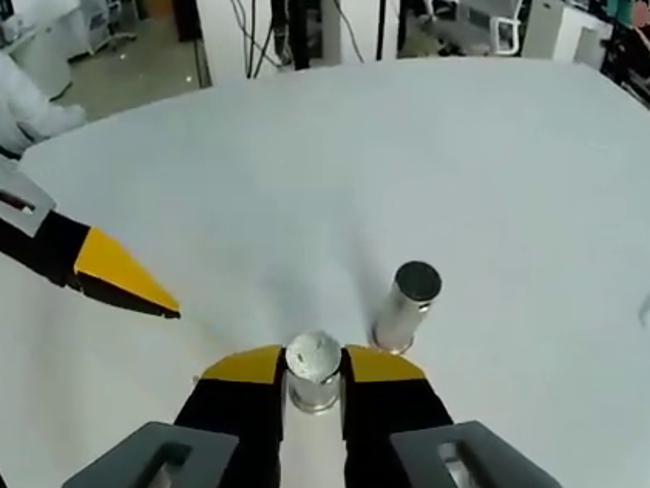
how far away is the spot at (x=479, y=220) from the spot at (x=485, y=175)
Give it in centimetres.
Just about 6 cm.
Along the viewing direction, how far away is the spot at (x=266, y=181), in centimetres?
Its depth is about 25 cm.
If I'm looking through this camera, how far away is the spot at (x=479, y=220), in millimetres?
231 mm from the camera.
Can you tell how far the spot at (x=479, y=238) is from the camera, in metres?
0.22 m, roughly.
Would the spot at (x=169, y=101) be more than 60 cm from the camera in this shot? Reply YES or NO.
NO
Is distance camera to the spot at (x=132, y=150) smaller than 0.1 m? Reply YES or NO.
NO
